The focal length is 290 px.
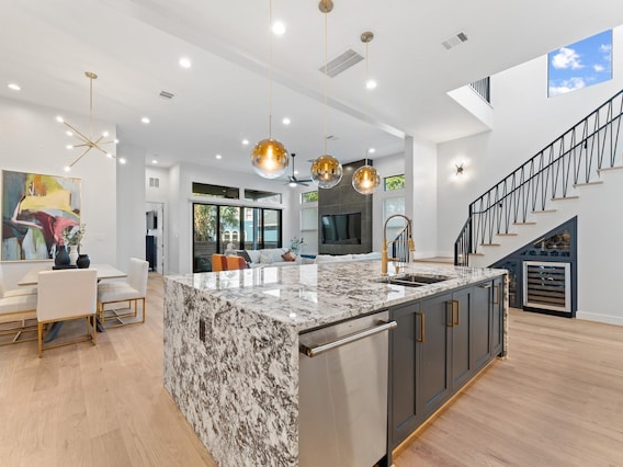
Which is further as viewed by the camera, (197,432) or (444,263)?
(444,263)

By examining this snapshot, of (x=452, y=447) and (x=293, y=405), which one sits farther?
(x=452, y=447)

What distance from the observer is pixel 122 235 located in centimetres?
659

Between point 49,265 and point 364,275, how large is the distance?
5173 millimetres

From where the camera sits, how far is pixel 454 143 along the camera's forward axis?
670 centimetres

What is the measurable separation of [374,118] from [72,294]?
5.18 meters

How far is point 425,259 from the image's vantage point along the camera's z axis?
6.46m

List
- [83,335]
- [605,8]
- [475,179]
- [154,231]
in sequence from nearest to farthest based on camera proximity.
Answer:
[605,8] → [83,335] → [475,179] → [154,231]

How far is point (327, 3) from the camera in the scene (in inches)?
106

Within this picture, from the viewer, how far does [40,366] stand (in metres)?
2.75

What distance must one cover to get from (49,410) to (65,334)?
76.8 inches

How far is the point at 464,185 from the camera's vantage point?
6.55 m

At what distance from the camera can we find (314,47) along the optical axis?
3.38 meters

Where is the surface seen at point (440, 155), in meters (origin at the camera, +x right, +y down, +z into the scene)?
(3.07, -1.87, 6.93)

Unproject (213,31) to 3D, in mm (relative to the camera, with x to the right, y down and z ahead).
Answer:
(-1046, -2158, 3083)

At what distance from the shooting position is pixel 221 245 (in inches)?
374

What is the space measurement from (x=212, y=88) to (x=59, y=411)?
416 centimetres

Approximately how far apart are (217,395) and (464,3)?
3.83 meters

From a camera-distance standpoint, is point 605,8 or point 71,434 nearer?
point 71,434

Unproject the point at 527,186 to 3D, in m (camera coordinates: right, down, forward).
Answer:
(4.27, -0.92, 5.76)

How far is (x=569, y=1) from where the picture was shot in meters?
2.79

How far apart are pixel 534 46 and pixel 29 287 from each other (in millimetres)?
7229

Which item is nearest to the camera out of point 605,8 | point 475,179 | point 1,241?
point 605,8
